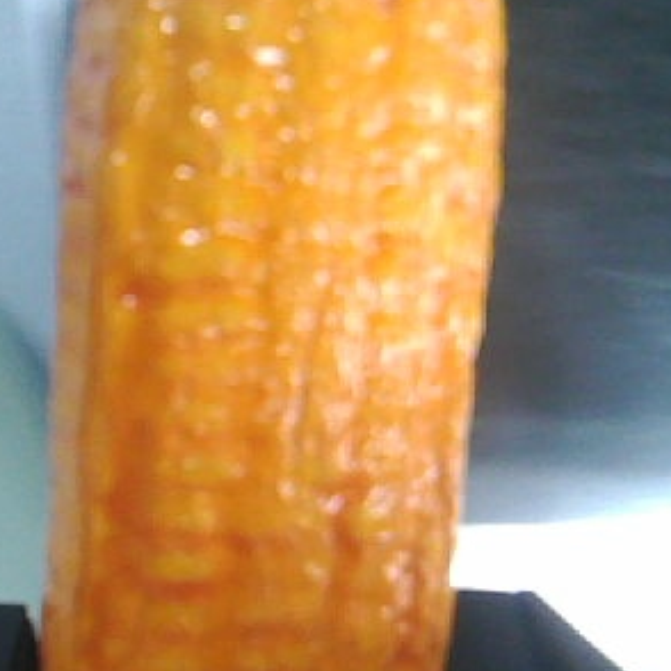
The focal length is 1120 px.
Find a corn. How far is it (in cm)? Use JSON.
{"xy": [281, 176], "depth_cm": 8.1}
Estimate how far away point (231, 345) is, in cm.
8.2
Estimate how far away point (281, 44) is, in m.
0.08
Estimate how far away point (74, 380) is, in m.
0.09
